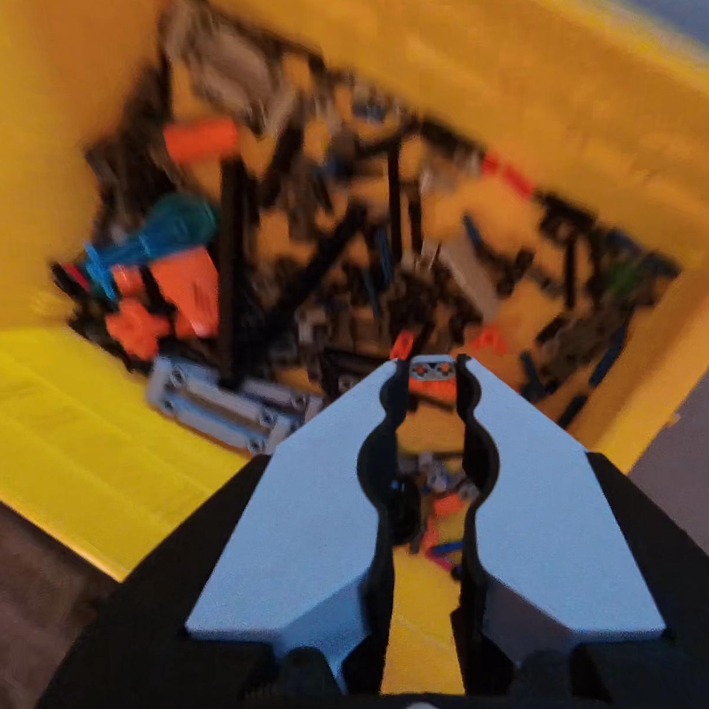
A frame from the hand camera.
Would you say the yellow bin at pixel column 481, row 46 lies more than 20 cm from where the camera is?
A: Yes
B: No
-> B
the spot at pixel column 266, row 568 further than 10 cm from cam
A: Yes
B: No
-> B
Can you tell how far the spot at pixel column 406, row 376 is from the camera?
A: 13 cm
B: 6 cm
-> A
How far is the spot at pixel column 510, row 255 from me, looking through this camera?
A: 21 cm
B: 38 cm
-> A
In this picture, how far from the camera is the spot at pixel column 704, row 505?
A: 80 cm
B: 19 cm
C: 9 cm
D: 39 cm
-> B
From where this photo was taken, how far away is the spot at pixel column 420, row 313?
A: 3 cm
B: 11 cm
C: 5 cm
D: 22 cm
-> D
Ranking the spot at pixel column 14, row 476 and the spot at pixel column 303, row 279 by distance from the camera, which comes out farther?
A: the spot at pixel column 14, row 476
B: the spot at pixel column 303, row 279
-> B
